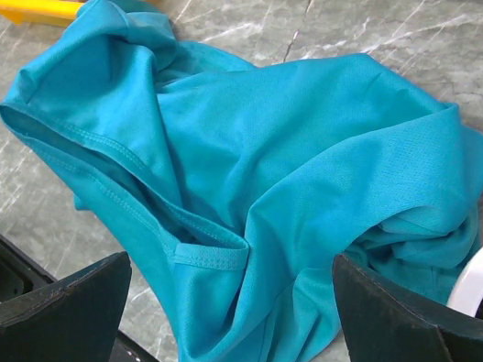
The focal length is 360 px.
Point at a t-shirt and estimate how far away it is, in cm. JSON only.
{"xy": [290, 156], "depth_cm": 24.8}
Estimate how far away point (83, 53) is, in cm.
28.1
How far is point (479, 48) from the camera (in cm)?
25.0
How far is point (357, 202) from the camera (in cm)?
20.4
